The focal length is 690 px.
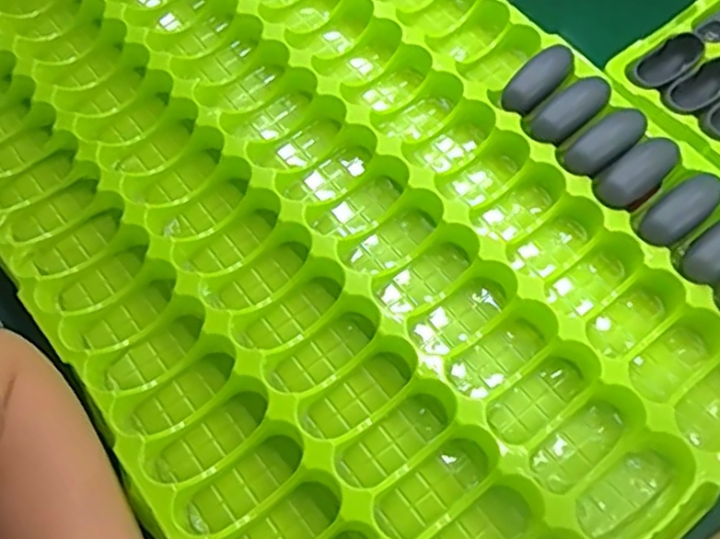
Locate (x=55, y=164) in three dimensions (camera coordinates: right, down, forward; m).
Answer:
(-0.205, -0.071, 0.452)

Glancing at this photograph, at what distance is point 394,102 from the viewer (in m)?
0.478

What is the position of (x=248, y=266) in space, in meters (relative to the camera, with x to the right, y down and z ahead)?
(-0.069, -0.002, 0.423)

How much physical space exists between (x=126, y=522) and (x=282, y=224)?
0.601ft

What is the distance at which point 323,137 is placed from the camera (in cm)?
46.4

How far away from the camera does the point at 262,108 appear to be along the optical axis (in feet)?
1.559

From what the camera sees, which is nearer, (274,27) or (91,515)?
(91,515)

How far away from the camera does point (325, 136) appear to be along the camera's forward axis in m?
0.465

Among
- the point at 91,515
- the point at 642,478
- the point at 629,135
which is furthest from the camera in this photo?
the point at 629,135

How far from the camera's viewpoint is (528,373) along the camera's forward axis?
0.394m

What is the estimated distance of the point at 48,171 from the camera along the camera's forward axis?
1.486 ft

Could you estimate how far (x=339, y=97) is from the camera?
44.9 cm

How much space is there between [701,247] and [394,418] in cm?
20.4

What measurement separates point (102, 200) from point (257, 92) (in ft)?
0.431

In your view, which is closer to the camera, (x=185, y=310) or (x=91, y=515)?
(x=91, y=515)

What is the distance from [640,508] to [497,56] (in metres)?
0.315

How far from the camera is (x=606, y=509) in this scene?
0.366 metres

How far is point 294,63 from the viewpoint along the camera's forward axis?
461 millimetres

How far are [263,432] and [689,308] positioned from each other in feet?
0.824

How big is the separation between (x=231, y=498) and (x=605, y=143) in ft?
1.000

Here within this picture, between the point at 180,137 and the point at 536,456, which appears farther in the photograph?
the point at 180,137

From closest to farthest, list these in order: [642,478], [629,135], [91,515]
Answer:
[91,515]
[642,478]
[629,135]

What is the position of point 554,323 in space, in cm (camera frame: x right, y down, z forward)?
(10.9, 3.0, 39.5)
